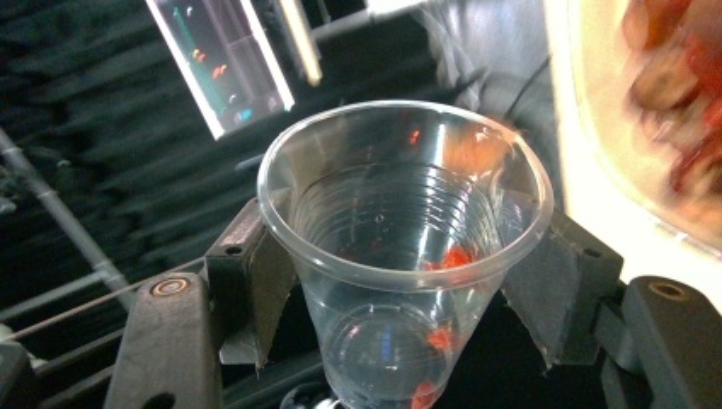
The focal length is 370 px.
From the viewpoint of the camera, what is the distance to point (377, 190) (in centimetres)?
13.6

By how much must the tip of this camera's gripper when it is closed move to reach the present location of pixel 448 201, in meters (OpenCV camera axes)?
(0.020, -0.007, 0.015)

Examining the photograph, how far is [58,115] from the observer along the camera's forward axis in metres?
1.651

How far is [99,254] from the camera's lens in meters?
1.860

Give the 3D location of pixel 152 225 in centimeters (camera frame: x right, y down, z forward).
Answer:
(-105.8, 11.1, 187.4)

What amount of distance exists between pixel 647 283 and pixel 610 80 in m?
0.117

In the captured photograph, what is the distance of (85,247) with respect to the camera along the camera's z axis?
184.5 centimetres

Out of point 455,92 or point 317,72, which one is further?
point 455,92

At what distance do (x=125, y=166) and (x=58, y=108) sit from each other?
1.169ft

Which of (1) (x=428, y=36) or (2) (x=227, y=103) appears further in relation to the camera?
(1) (x=428, y=36)

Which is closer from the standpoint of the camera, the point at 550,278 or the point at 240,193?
the point at 550,278

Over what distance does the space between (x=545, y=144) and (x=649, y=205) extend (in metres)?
1.377

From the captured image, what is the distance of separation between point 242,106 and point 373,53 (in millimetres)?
721

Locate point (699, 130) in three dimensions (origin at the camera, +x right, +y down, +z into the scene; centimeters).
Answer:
(9.8, -2.1, 10.5)

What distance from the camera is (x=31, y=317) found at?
75.25 inches

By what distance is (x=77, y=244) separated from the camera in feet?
6.030

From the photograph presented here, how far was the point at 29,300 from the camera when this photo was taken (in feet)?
6.189

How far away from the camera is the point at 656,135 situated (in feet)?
0.402

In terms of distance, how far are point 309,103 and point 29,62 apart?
119.6cm

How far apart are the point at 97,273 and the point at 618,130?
2.295m

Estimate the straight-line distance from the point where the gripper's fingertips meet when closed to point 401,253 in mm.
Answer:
48

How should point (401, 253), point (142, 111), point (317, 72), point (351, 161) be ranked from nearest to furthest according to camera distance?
point (351, 161) < point (401, 253) < point (317, 72) < point (142, 111)

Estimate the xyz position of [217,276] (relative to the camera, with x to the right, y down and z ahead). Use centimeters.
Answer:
(-2.9, 1.5, 7.5)

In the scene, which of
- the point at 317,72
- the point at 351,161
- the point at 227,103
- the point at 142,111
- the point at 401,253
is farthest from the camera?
the point at 142,111

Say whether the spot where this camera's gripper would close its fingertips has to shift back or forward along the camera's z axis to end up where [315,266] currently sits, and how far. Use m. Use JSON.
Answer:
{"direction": "back", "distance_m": 0.043}

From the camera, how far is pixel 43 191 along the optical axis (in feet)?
5.671

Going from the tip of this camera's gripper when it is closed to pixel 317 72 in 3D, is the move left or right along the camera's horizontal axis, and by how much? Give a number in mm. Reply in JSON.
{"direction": "left", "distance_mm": 155}
